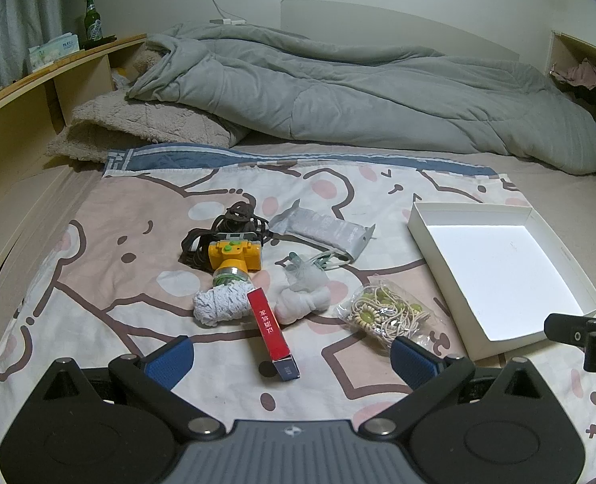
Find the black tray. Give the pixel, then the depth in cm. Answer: I can't tell, because I don't see any black tray.
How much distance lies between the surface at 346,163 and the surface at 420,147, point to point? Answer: Close to 31.0 cm.
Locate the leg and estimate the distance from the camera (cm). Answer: No leg in view, so I can't say.
